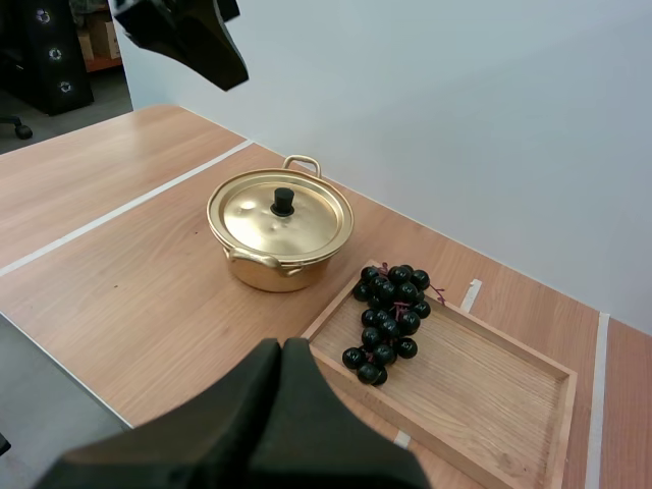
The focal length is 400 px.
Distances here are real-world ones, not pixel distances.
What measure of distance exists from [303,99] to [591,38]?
1.223ft

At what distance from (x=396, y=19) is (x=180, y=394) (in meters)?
0.48

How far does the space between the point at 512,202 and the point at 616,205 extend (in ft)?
0.37

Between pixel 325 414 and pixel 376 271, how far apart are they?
1.294 feet

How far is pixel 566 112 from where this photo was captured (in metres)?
0.43

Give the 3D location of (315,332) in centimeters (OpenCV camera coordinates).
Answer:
(-1.5, 8.9, 41.4)

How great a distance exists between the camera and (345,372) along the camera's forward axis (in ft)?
1.25

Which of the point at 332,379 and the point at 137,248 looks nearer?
the point at 332,379

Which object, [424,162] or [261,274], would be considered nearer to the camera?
[261,274]

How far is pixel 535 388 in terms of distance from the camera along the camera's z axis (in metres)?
0.42

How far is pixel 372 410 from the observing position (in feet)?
1.25

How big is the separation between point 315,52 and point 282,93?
0.09m

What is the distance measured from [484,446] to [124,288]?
1.326 ft

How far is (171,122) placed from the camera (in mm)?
722

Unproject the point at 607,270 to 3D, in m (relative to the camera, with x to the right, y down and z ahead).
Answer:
(0.353, 0.029, 0.498)

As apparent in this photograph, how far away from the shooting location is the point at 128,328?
406 mm

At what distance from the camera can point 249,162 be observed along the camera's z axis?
0.67 metres

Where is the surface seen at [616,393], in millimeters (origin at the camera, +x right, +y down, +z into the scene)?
(322, 164, 440)

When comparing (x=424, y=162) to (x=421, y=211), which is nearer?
(x=424, y=162)

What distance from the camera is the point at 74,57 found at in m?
1.85

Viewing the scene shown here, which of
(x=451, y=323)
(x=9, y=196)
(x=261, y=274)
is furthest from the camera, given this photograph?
(x=9, y=196)

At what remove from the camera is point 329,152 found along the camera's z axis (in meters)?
0.64

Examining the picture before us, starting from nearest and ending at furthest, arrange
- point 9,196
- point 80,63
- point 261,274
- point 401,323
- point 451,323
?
point 401,323, point 261,274, point 451,323, point 9,196, point 80,63
